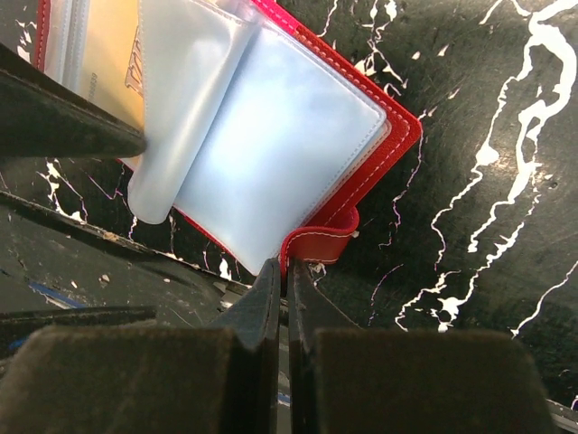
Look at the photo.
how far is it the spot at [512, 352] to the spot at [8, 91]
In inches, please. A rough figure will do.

6 inches.

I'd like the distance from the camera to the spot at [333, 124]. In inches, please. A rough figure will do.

5 inches.

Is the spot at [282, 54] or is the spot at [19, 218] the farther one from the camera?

The spot at [19, 218].

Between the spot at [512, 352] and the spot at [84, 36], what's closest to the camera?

The spot at [512, 352].

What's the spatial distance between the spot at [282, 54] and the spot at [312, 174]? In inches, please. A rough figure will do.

2 inches.

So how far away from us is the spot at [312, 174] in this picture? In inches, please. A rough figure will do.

6 inches.

